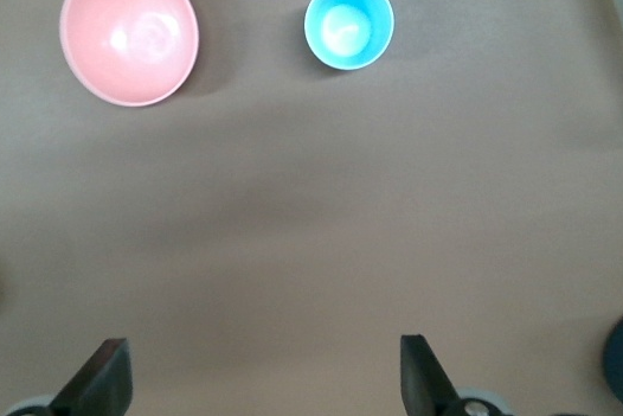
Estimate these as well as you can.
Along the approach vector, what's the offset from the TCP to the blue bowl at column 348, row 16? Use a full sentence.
Moving straight along its axis, the tool tip reaches the level of the blue bowl at column 348, row 16 after 32.7 cm.
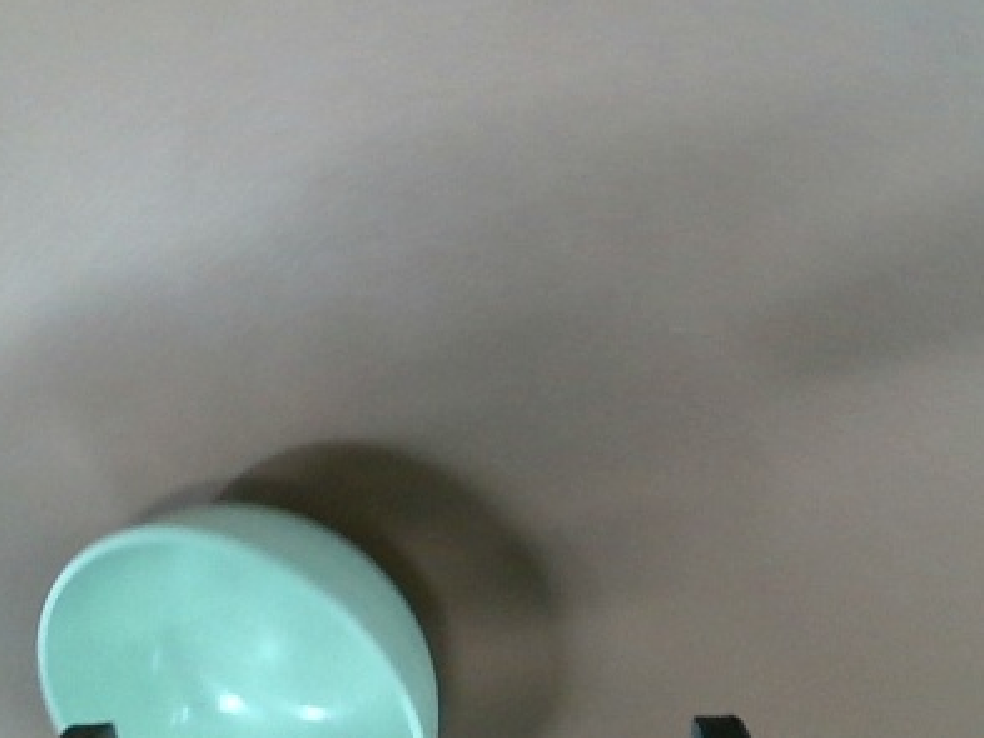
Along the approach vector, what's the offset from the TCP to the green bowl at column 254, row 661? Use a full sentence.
Moving straight along its axis, the tool tip reaches the level of the green bowl at column 254, row 661 after 16.4 cm.
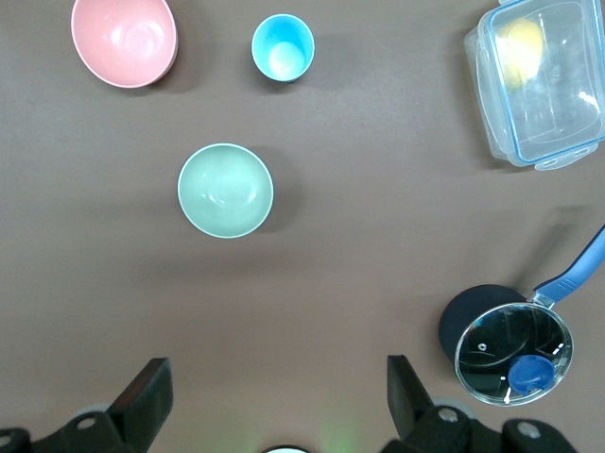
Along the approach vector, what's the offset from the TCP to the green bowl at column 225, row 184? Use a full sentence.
Moving straight along its axis, the tool tip reaches the level of the green bowl at column 225, row 184 after 39.6 cm.
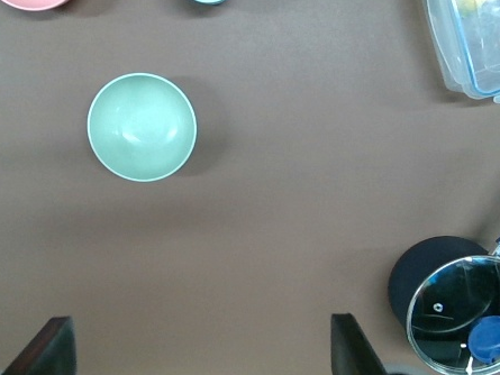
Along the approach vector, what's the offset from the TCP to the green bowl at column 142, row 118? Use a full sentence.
Moving straight along its axis, the tool tip reaches the level of the green bowl at column 142, row 118 after 41.6 cm.
